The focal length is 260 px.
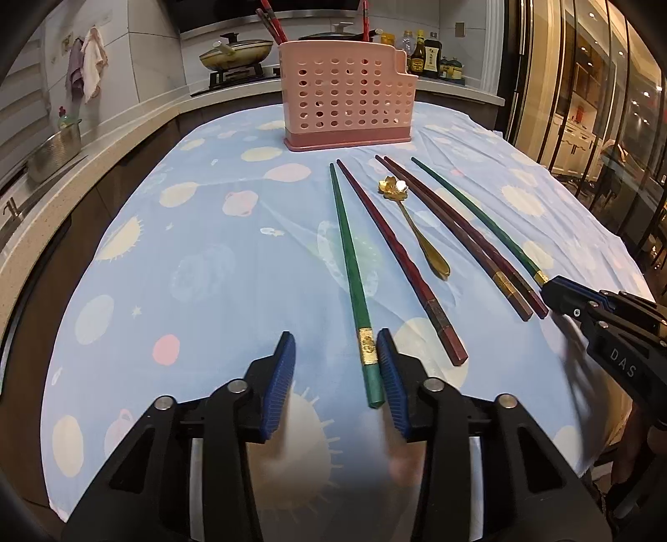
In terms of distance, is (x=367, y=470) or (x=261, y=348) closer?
(x=367, y=470)

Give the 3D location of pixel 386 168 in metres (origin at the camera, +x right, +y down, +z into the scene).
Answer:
(0.057, -0.112, 0.262)

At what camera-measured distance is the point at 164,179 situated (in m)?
0.27

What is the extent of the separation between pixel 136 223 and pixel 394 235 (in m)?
0.25

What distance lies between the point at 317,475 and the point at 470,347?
0.10 meters

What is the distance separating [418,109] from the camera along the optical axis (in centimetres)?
50.6

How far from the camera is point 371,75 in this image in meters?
0.25

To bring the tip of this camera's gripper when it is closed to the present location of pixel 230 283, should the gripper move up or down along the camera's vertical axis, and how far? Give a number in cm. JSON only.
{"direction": "up", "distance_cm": 2.7}

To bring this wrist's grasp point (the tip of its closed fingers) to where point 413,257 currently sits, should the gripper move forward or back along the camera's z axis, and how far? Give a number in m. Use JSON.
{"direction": "forward", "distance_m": 0.037}

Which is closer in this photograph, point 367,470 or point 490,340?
point 367,470

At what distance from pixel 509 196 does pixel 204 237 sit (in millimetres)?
315

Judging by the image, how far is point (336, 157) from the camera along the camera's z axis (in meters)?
0.28

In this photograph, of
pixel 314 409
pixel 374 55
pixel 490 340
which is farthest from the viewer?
pixel 374 55

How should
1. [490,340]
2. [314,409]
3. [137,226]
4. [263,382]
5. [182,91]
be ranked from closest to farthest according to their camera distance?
[263,382] → [314,409] → [490,340] → [137,226] → [182,91]

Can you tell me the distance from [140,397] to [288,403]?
0.09 metres

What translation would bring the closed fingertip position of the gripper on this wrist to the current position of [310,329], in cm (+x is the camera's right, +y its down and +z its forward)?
(-1.2, -0.5, 0.1)

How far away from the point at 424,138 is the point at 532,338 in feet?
1.11

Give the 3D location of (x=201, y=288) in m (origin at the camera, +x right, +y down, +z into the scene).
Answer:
(-0.086, 0.011, 0.150)

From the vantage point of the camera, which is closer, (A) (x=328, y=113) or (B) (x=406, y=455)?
(B) (x=406, y=455)

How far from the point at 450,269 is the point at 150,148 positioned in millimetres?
704

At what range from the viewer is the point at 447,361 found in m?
0.12

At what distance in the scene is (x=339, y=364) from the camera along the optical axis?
117mm

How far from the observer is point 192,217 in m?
0.21

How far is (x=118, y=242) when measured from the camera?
186 millimetres

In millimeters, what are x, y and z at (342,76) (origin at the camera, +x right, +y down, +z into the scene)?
(9, -230, 240)

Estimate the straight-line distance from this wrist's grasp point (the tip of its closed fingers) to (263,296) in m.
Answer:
0.05

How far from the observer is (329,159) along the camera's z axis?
0.28m
